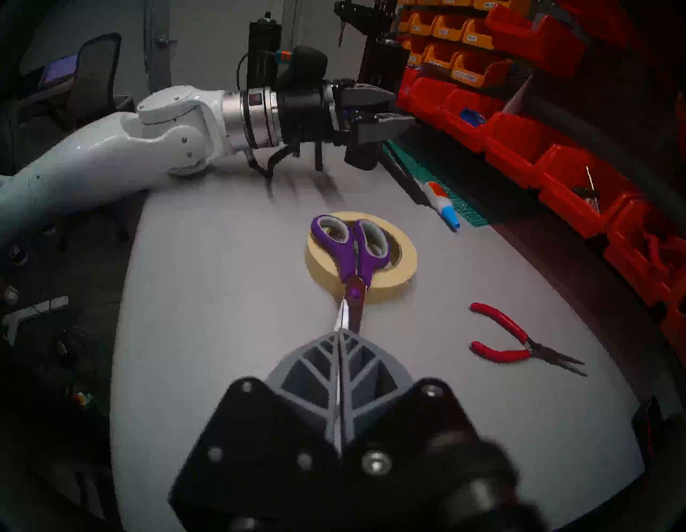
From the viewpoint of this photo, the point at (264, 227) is 30 cm away.
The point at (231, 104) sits 28 cm from the camera.
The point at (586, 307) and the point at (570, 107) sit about 34 cm from each other.
